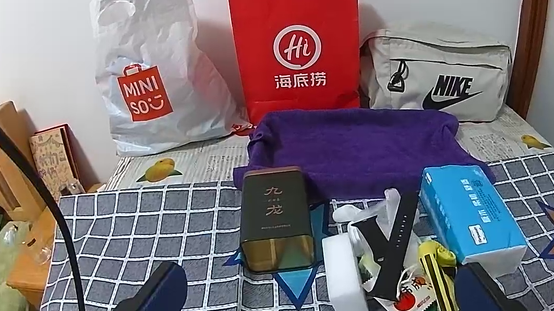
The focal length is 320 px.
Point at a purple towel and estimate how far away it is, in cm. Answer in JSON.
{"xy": [359, 145], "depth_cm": 55.4}
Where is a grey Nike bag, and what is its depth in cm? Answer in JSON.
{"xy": [437, 72], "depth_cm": 57.8}
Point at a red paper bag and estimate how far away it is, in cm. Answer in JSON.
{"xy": [296, 51], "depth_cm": 54.6}
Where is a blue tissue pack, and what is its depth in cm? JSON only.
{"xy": [471, 218], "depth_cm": 33.2}
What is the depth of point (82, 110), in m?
0.67
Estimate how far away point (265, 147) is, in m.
0.52
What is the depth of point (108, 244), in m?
0.38
